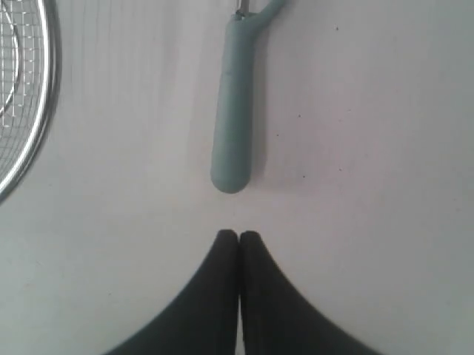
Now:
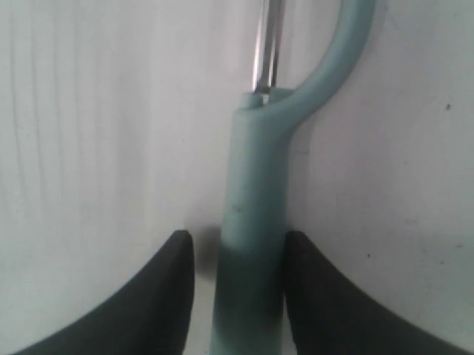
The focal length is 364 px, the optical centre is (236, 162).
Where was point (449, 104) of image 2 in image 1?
[337, 27]
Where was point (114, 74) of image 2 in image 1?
[170, 10]
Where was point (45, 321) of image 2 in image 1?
[120, 157]
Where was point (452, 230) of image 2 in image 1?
[344, 99]
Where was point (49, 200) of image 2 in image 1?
[130, 81]
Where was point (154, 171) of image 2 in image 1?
[188, 64]
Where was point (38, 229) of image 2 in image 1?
[122, 98]
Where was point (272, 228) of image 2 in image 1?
[250, 90]
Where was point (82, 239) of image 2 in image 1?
[146, 105]
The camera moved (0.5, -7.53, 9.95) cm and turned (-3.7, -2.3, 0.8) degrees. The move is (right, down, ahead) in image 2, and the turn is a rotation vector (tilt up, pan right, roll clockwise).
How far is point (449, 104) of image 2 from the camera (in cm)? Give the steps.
Match in image 1: (337, 27)
Lens distortion: small
Corrected for the turn = (337, 27) rotated by (3.7, 2.3, -0.8) degrees = (354, -4)
Shift in y = -4 - 104 = -108 px
Pixels from centre = -4 - 162 = -166 px
Depth = (focal length · move down - pixels from centre · move ahead) / shift = (364 · (-7.53) - (-166) · 9.95) / (-108) = (-2740.92 - (-1651.7)) / (-108) = -1089.22 / (-108) = 10.1 cm
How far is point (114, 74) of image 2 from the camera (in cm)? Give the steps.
Match in image 1: (170, 10)
Lens distortion: small
Corrected for the turn = (170, 10) rotated by (3.7, 2.3, -0.8) degrees = (181, -16)
Shift in y = -16 - 74 = -90 px
Pixels from centre = -16 - 162 = -178 px
Depth = (focal length · move down - pixels from centre · move ahead) / shift = (364 · (-7.53) - (-178) · 9.95) / (-90) = (-2740.92 - (-1771.1)) / (-90) = -969.82 / (-90) = 10.8 cm
